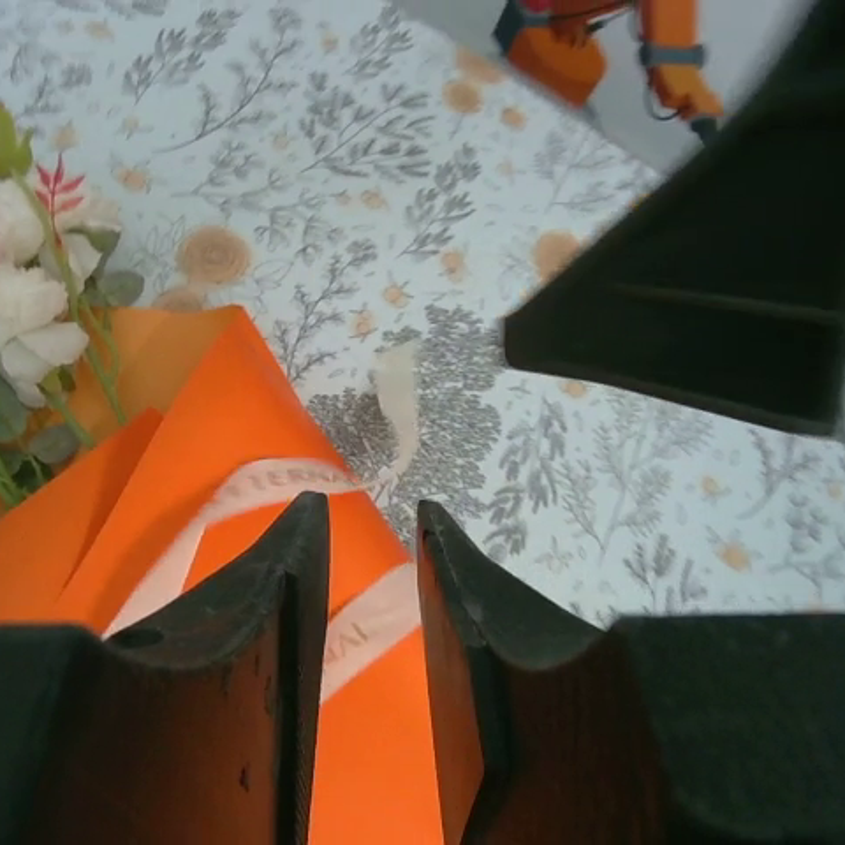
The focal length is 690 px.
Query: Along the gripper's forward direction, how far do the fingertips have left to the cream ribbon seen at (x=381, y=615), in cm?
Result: 4
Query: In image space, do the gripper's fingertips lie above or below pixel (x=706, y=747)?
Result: above
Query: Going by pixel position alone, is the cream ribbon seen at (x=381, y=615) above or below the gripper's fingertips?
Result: below
